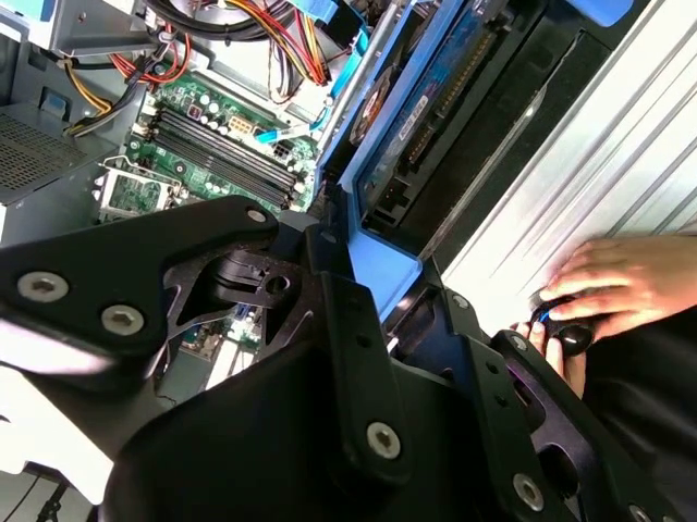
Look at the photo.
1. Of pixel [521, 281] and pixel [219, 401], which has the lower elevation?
pixel [521, 281]
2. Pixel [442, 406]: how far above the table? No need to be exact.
34cm
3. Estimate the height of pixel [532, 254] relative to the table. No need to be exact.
0cm
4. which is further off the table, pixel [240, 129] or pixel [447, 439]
pixel [447, 439]
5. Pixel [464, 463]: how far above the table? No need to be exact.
36cm
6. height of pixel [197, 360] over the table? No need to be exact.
6cm
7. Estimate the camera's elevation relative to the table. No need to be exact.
40cm
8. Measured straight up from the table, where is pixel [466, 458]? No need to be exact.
35cm
